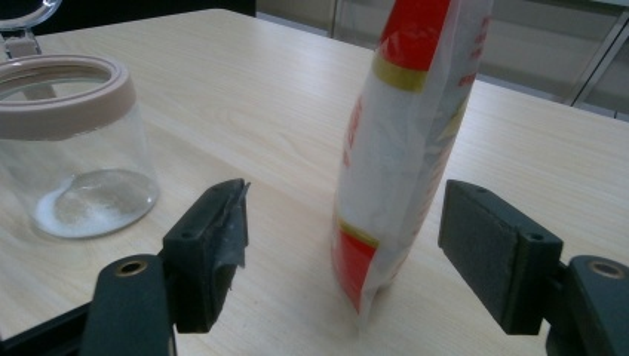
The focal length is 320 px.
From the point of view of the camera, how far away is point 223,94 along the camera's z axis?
0.39m

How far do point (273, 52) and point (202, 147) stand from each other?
0.28 meters

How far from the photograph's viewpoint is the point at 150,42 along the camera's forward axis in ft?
1.66

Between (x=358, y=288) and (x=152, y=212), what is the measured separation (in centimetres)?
16.0

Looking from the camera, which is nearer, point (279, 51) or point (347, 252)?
point (347, 252)

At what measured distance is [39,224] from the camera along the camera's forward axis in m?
0.21

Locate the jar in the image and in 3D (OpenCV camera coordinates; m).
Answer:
[82,149], at (-0.126, -0.016, 0.174)

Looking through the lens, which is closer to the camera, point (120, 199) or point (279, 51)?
point (120, 199)

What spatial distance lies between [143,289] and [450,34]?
0.10 m

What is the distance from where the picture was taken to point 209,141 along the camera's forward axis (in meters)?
0.31

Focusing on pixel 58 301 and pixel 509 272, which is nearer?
pixel 509 272

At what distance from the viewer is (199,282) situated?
6.9 cm

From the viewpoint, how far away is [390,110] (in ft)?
0.36

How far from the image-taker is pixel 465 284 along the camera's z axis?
0.687 ft

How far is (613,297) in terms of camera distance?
2.15 inches

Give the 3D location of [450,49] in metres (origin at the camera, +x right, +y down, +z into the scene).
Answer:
(0.039, -0.037, 0.093)

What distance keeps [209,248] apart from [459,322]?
174 millimetres

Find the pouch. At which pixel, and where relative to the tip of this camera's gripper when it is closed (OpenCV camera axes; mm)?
(401,149), offset (22, -17, 1)

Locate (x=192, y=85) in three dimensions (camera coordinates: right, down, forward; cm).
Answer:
(-15.3, -11.6, 40.4)
